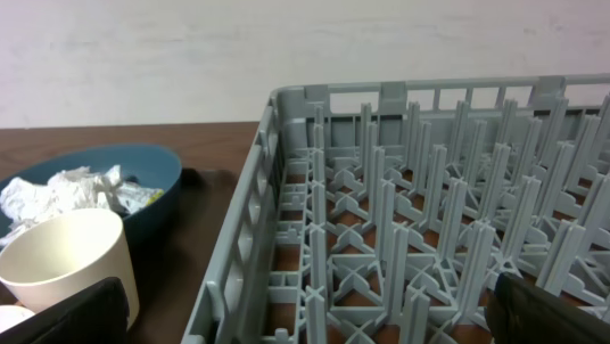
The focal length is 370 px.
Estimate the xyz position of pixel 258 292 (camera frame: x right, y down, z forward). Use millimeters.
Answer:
(-34, 87, 268)

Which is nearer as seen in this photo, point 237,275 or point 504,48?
point 237,275

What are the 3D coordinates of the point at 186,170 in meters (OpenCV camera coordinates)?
(-0.149, -0.002, 0.461)

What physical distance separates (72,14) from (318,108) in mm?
413

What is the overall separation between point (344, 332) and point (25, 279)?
0.703ft

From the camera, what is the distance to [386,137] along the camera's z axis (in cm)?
45.8

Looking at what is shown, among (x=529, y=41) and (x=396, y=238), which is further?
(x=529, y=41)

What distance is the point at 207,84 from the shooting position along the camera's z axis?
0.592 meters

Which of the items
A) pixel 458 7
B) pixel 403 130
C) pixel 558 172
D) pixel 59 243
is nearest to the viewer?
pixel 59 243

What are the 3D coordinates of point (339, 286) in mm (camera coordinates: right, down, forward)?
(27, 88, 285)

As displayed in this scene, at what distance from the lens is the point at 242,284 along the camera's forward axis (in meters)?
0.234

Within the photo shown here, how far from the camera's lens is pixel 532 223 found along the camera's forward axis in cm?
33.9

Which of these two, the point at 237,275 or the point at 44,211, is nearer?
the point at 237,275

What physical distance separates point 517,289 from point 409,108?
14.74 inches

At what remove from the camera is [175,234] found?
376 mm

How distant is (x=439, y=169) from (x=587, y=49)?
0.388 metres

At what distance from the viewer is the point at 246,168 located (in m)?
0.289

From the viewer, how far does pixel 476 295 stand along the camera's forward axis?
25.5 cm

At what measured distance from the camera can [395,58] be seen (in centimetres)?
55.1

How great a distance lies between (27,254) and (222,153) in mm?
301

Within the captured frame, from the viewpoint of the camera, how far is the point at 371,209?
363 mm

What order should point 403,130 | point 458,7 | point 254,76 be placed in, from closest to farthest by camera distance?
point 403,130, point 458,7, point 254,76

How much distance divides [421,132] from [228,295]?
0.284 m
